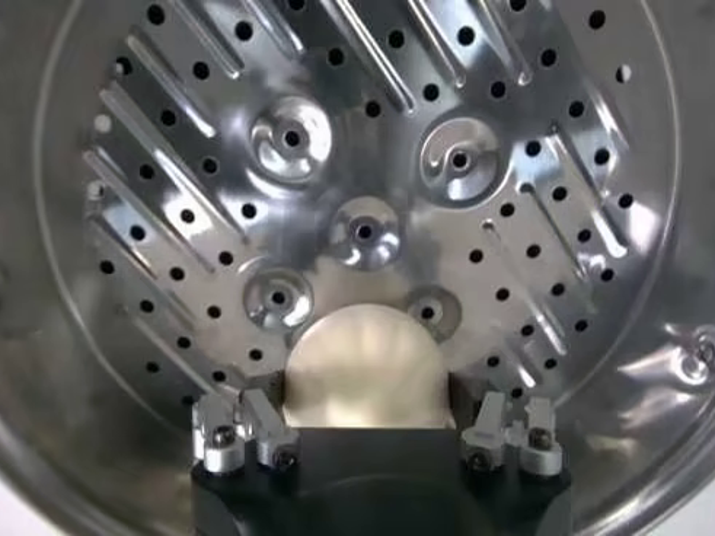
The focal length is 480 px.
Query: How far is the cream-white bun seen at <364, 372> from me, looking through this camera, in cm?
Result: About 22.7 cm from the camera.
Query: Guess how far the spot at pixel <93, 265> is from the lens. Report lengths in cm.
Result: I'd estimate 21.3 cm.
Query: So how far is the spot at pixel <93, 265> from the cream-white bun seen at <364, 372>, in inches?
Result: Close to 5.3 in.
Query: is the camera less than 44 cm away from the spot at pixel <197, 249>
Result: yes
